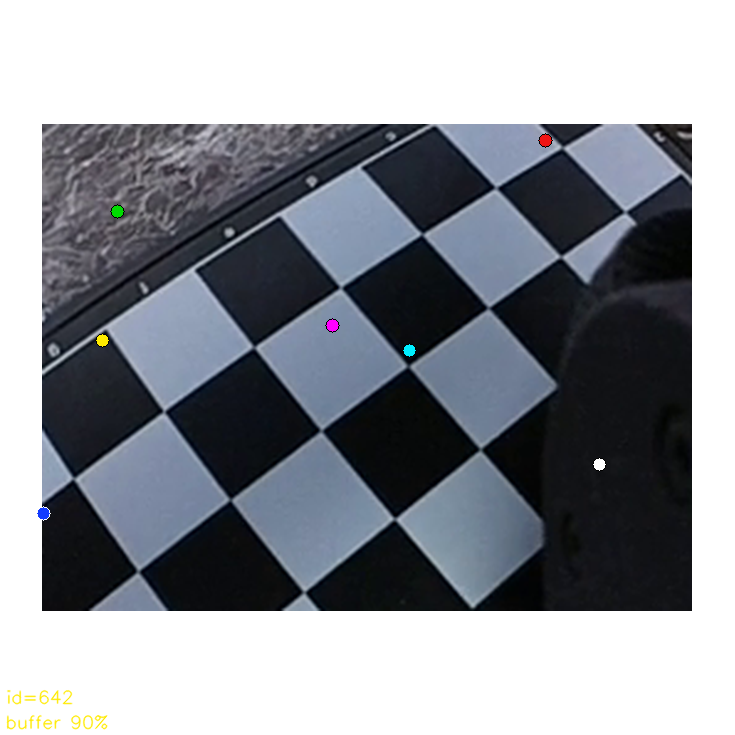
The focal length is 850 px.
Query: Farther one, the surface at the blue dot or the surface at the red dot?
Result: The surface at the red dot.
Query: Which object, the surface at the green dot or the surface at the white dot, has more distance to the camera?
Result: The surface at the green dot.
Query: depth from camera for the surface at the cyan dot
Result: 246 millimetres.
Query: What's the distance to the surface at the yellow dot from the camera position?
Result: 240 millimetres.
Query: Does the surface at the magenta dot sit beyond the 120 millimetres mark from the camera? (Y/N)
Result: Y.
